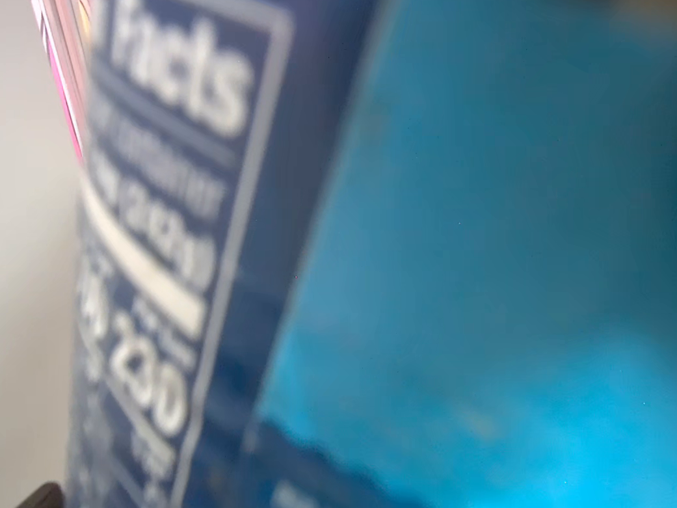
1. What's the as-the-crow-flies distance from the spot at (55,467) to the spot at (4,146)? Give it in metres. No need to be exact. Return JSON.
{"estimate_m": 0.13}
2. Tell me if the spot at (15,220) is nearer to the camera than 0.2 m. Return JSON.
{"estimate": true}
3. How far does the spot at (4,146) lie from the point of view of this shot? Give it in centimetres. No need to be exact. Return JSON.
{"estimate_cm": 13}
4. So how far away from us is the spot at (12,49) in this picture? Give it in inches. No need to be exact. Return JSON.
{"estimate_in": 5}
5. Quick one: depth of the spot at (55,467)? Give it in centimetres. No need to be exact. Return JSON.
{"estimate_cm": 17}
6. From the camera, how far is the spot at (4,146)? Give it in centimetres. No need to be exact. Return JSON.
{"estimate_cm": 13}
